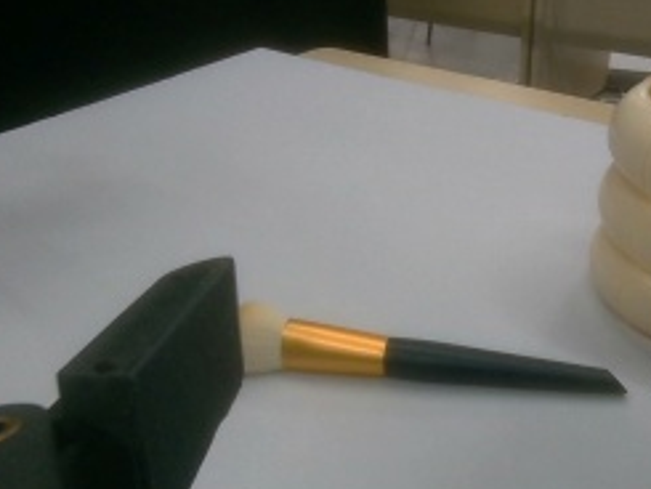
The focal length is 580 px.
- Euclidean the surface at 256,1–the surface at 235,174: 85.6 cm
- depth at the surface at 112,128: 52.9 cm
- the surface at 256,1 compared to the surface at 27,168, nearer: The surface at 27,168
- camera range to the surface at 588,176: 37.0 cm
